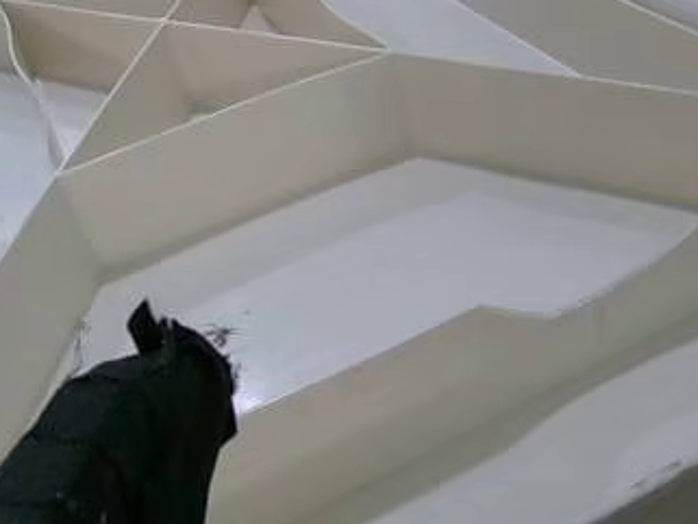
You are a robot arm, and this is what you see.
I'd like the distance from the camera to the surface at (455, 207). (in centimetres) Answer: roughly 24.1 cm
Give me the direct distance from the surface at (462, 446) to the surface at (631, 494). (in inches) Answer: roughly 2.0 in
